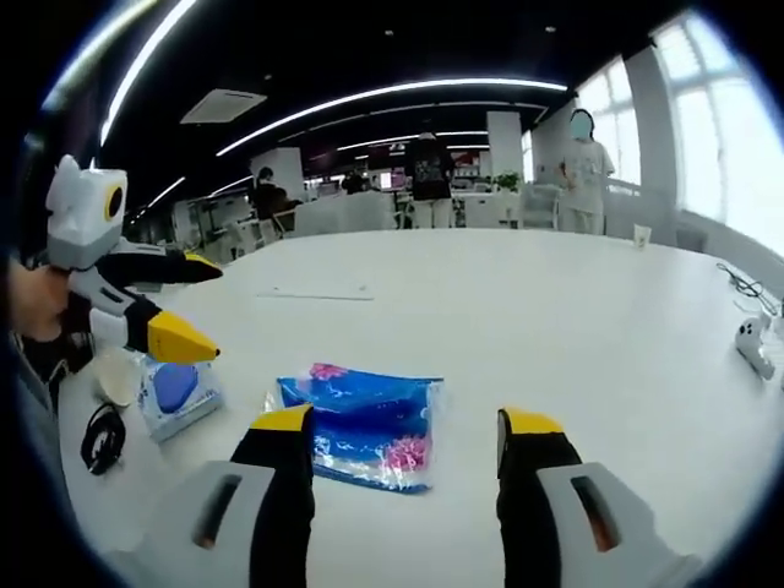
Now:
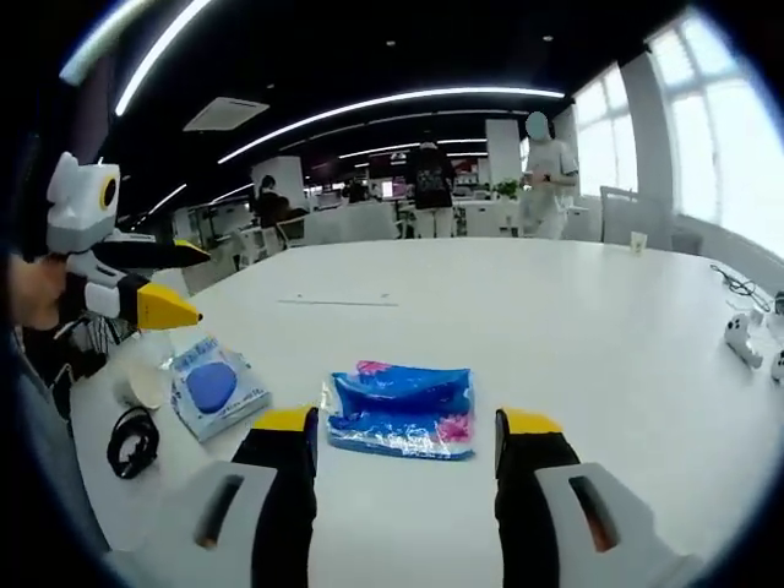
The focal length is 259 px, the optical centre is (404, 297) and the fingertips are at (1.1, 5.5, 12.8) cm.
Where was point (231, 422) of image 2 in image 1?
[185, 423]
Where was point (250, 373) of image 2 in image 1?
[210, 372]
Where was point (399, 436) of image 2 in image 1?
[346, 458]
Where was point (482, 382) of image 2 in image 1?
[454, 393]
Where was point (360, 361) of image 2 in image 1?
[316, 364]
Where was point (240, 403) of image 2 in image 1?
[194, 404]
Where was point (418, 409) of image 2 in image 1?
[368, 427]
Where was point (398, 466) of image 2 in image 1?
[348, 490]
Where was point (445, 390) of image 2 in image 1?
[398, 407]
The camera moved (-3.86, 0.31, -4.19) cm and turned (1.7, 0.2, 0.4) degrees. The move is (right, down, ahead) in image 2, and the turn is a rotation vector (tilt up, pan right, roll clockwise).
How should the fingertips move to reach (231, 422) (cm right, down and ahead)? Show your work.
In image 1: (185, 423)
Lens distortion: too large to triangulate
Depth by eye ≈ 20.2 cm
Right of the camera ≈ -18.1 cm
Down from the camera ≈ 13.0 cm
From the fingertips = (right, down, depth) − fingertips = (-18.1, 13.0, 20.2) − (1.1, 5.5, 12.8) = (-19.2, 7.5, 7.4) cm
If I closed now, would that point be between the fingertips? no
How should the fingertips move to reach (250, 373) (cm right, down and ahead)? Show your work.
In image 1: (210, 372)
Lens distortion: too large to triangulate
Depth by eye ≈ 27.5 cm
Right of the camera ≈ -19.4 cm
Down from the camera ≈ 9.5 cm
From the fingertips = (right, down, depth) − fingertips = (-19.4, 9.5, 27.5) − (1.1, 5.5, 12.8) = (-20.5, 4.0, 14.7) cm
If I closed now, would that point be between the fingertips? no
